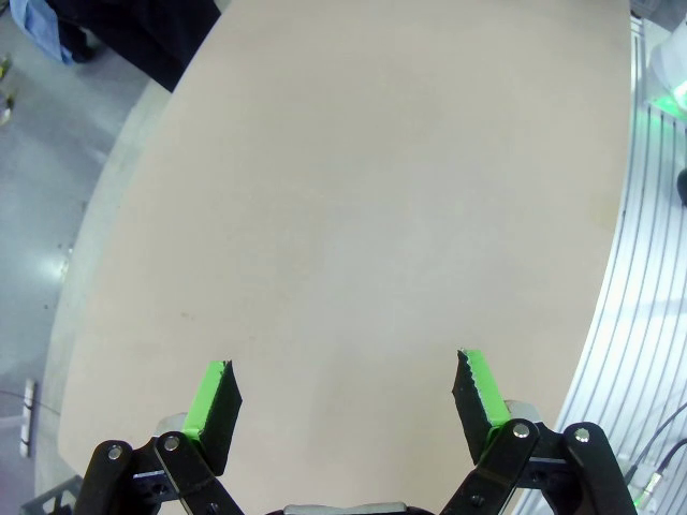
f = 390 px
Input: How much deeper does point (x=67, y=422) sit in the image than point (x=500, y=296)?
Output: 7.0 centimetres
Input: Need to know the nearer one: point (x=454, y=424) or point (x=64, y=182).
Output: point (x=454, y=424)
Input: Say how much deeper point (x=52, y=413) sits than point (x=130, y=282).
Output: 102.4 centimetres
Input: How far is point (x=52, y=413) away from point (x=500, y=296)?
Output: 211.2 centimetres
